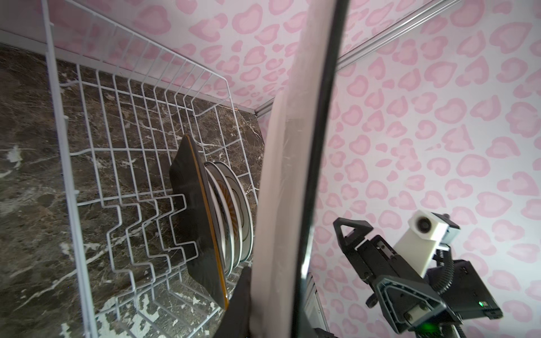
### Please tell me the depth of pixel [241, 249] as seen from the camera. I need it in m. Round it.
That's 0.31 m.

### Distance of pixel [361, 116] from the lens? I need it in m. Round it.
0.71 m from the camera.

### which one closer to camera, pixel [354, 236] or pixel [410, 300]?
Pixel [410, 300] is closer.

